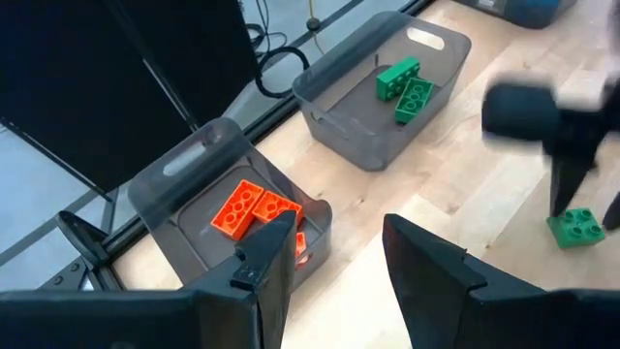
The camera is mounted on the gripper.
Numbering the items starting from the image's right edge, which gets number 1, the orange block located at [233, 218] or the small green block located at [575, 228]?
The small green block.

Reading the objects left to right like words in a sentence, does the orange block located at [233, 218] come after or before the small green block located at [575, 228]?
Before.

